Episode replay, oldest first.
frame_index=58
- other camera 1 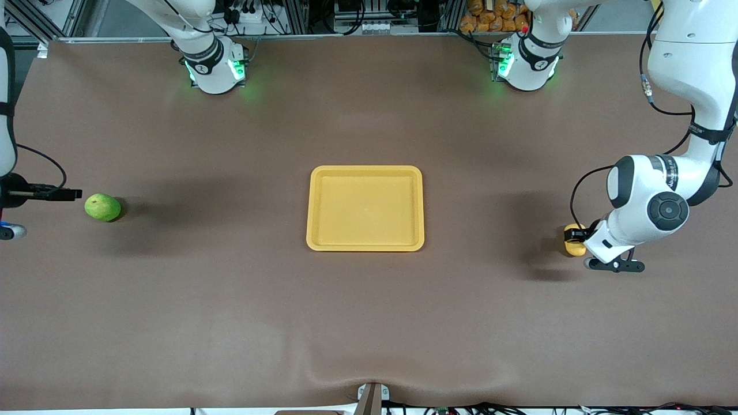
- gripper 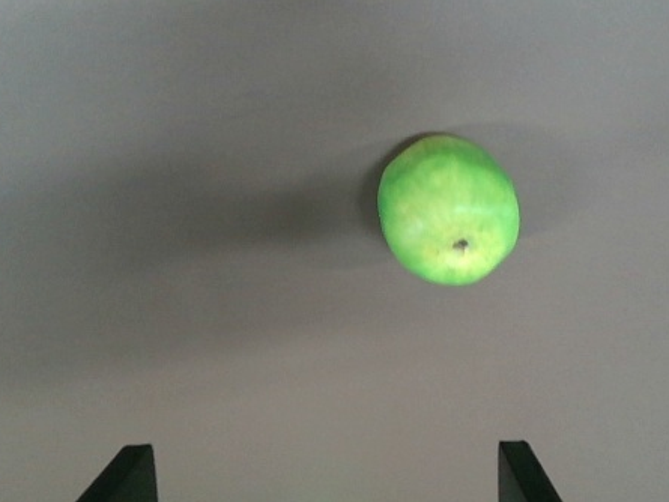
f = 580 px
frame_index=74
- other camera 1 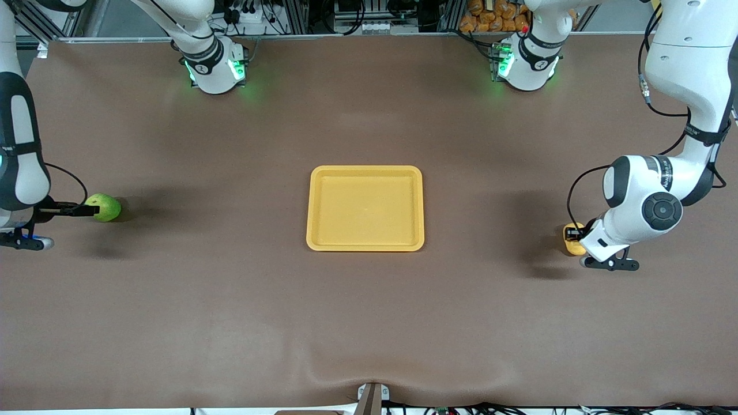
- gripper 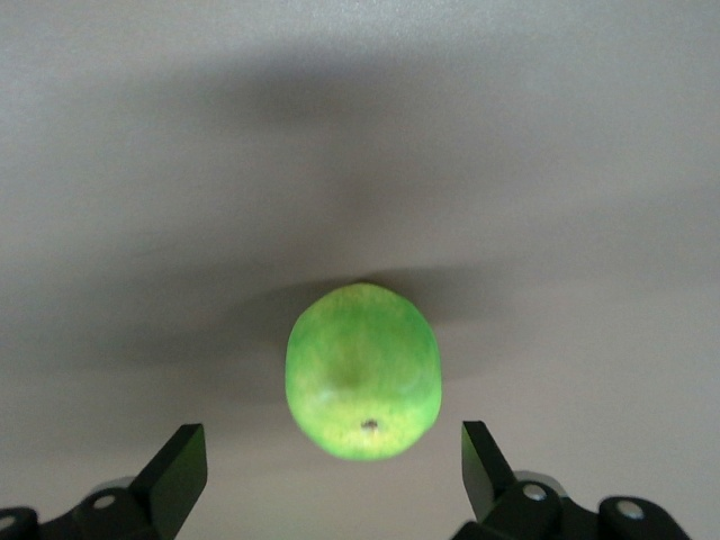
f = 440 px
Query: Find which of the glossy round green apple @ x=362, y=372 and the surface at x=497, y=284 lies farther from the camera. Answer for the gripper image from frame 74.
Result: The surface at x=497, y=284 is the farther one.
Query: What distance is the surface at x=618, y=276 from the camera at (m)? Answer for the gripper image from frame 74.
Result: That's 0.237 m.
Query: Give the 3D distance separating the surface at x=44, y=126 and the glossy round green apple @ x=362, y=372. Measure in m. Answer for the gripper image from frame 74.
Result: About 0.185 m, straight-line.
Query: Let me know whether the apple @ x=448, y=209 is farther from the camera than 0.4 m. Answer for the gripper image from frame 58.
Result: no
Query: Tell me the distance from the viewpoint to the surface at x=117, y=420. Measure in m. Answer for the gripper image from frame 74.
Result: About 0.286 m from the camera.
